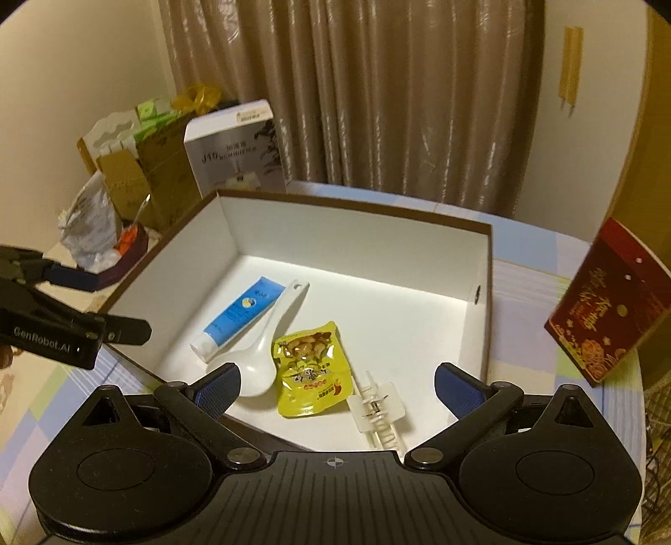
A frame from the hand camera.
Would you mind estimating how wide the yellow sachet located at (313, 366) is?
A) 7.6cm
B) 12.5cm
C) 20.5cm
A)

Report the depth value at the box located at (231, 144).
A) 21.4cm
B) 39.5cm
B)

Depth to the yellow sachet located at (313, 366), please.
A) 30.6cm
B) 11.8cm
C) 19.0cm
A)

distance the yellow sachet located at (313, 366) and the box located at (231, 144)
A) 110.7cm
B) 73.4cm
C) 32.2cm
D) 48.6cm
C)

